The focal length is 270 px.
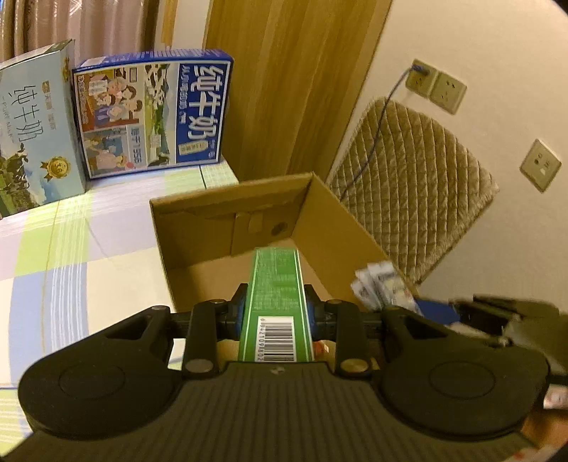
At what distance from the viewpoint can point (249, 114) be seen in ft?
2.01

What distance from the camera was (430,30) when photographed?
46.8cm

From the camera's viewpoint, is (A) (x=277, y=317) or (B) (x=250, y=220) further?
(B) (x=250, y=220)

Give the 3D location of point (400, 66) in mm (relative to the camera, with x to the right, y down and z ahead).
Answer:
(348, -450, 592)

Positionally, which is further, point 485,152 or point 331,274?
point 485,152

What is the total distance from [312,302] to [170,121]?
0.44 meters

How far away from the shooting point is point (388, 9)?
1.742ft

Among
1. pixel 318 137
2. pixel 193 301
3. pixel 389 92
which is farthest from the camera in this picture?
pixel 318 137

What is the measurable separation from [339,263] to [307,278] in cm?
6.6

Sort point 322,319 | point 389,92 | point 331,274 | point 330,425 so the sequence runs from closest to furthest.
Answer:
point 330,425
point 322,319
point 331,274
point 389,92

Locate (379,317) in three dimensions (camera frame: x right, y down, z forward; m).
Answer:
(0.039, 0.035, 0.092)

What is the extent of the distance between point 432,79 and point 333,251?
0.56 metres

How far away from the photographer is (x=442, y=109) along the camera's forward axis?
1.761ft

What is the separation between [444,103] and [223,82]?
53.4 cm

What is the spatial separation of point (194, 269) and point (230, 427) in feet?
1.10

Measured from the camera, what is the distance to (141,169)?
46.9 centimetres

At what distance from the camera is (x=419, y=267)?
2.003 ft

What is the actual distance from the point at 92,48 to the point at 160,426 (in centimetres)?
141.2

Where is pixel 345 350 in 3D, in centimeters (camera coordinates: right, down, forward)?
(1.9, 3.6, 6.8)

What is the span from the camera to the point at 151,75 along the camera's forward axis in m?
0.35

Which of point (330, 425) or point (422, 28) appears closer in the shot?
point (330, 425)

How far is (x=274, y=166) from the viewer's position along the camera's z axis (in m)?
0.79

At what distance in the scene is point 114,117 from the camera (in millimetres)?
370
